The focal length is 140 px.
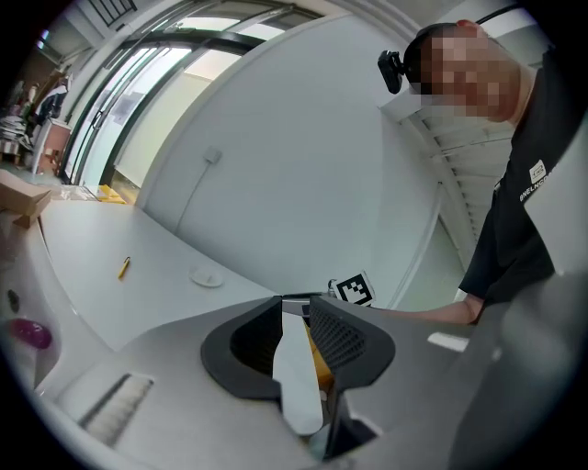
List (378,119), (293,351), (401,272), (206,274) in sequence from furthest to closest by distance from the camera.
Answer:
(401,272), (378,119), (206,274), (293,351)

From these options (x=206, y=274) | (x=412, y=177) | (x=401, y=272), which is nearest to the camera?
(x=206, y=274)

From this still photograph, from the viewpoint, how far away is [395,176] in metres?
0.966

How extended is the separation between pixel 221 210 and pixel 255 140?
0.457m

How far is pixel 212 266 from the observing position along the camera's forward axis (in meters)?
0.596

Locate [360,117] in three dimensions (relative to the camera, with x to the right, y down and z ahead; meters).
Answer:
(0.498, -0.873, 0.823)

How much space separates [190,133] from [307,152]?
0.743 m

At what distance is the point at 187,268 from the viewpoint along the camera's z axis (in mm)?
470

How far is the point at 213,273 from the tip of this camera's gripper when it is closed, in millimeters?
581

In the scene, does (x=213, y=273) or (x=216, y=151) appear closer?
(x=213, y=273)

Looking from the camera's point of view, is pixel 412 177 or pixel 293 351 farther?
pixel 412 177

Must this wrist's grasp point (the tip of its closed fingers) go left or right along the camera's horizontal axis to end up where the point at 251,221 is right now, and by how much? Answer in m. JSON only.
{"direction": "left", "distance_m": 0.264}

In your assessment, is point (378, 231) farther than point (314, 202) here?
Yes

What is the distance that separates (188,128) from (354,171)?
3.674ft

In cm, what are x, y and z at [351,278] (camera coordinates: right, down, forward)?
(10.4, 8.8, 23.9)

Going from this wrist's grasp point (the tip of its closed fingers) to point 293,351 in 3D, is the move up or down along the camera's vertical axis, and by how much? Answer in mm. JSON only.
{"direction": "down", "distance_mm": 342}

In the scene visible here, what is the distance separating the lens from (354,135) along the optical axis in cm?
83.4

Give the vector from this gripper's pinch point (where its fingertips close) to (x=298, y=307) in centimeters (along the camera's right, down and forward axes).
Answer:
(-0.3, 9.3, 13.7)

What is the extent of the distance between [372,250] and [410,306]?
1.648 m

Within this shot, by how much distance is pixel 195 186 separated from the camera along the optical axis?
26.81 inches

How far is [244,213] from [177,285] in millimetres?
502

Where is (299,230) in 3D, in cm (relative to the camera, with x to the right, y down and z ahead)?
(2.2, -0.4, 84.7)

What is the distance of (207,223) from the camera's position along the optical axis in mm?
726

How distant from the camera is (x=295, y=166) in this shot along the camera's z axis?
0.785 metres

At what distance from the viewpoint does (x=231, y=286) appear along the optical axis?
54.2cm

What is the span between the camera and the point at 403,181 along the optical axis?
99.5cm

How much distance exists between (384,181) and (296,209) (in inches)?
29.62
